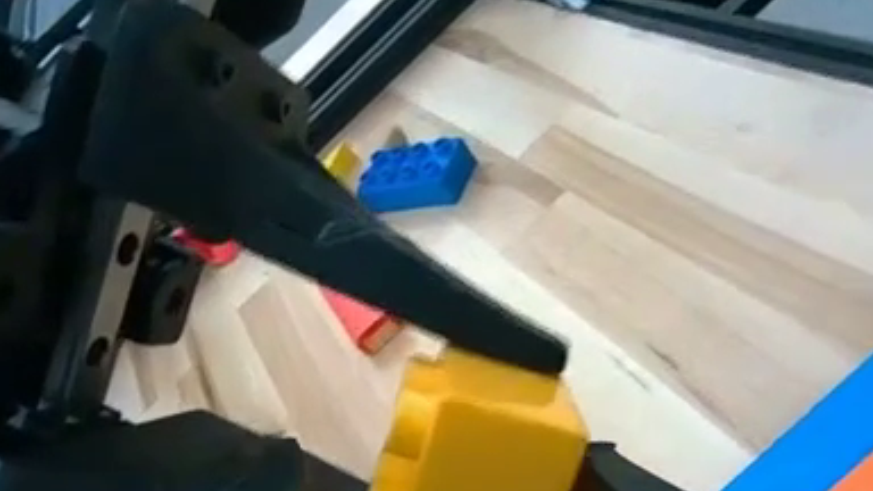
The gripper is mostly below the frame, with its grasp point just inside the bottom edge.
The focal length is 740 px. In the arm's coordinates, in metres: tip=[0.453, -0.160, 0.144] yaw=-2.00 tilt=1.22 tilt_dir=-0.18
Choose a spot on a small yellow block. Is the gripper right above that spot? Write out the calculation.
Small yellow block: at (487, 439)
Where the gripper would land: (447, 474)
Error right in the image ≈ 0.013 m
Error up in the image ≈ -0.008 m (measured in the arm's xy plane; from this camera angle, the point appears above the landing spot)
Image right, in the arm's axes = (cos(yaw), sin(yaw)) = (cos(-2.00), sin(-2.00)) = (-0.416, -0.909)
Image up, in the arm's axes = (-sin(yaw), cos(yaw)) = (0.909, -0.416)
Move = error right * image right + error up * image up = 0.013 * (-0.416, -0.909) + (-0.008) * (0.909, -0.416) = (-0.013, -0.008) m
Goal = tip + move = (0.453, -0.160) + (-0.013, -0.008) = (0.440, -0.168) m
Length of the move = sqrt((-0.013)^2 + (-0.008)^2) = 0.015 m
Lined up (within 0.02 m)? 0.015 < 0.02, so yes
